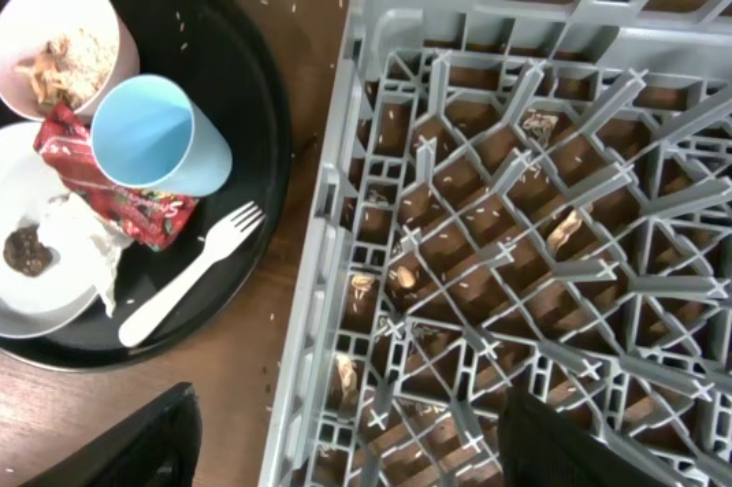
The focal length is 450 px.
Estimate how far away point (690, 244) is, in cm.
29.3
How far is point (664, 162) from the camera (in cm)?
31.2
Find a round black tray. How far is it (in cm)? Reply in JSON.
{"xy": [223, 69], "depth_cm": 38.2}
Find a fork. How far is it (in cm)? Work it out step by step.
Location: (231, 230)
Edge pixels: (121, 340), (256, 205)
Size in pixels = sqrt((256 - 121)**2 + (340 - 205)**2) = 191 px
Physical size ~ 16.1 cm
Depth = focal length * physical size / size in pixels = 450 * 16.1 / 191 = 37.9 cm
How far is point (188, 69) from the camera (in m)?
0.389
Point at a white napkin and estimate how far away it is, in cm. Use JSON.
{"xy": [77, 233], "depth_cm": 36.9}
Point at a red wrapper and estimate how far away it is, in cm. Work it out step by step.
Location: (149, 212)
Edge pixels: (41, 129), (179, 229)
Size in pixels = sqrt((179 - 41)**2 + (229 - 129)**2) = 170 px
Physical size ~ 12.9 cm
Depth = focal length * physical size / size in pixels = 450 * 12.9 / 170 = 34.1 cm
